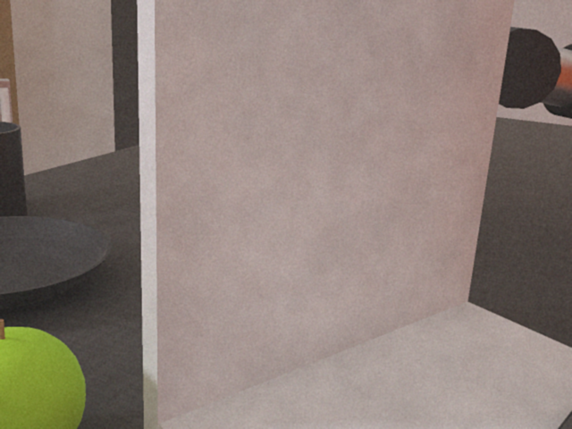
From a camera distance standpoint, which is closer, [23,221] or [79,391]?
[79,391]

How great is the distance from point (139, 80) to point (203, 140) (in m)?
0.042

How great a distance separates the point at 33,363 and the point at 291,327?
155mm

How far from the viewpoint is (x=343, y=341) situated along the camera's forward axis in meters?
0.446

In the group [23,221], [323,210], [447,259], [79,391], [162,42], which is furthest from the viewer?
[23,221]

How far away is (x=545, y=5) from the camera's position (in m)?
2.971

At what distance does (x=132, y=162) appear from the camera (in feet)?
3.225

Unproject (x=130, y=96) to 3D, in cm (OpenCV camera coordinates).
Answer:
(-71.2, -54.4, 298.8)

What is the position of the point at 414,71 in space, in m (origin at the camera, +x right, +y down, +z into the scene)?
(0.082, -0.091, 0.416)

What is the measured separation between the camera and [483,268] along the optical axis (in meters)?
0.651

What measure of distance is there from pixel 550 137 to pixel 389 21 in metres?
1.115

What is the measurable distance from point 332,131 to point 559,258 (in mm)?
413

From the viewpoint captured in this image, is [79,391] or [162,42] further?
[79,391]

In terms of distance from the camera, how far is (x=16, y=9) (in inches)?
152.86

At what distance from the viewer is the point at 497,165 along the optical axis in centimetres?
109.5

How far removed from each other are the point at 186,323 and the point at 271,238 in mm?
68

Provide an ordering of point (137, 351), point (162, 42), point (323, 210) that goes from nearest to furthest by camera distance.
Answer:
point (162, 42)
point (323, 210)
point (137, 351)

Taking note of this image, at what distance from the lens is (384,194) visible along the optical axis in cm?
43.0

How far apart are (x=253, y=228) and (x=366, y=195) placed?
0.091 meters

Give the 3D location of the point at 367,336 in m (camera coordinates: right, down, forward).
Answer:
(0.058, 0.087, 0.462)

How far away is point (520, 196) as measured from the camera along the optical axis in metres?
0.919

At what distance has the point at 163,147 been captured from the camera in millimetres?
315
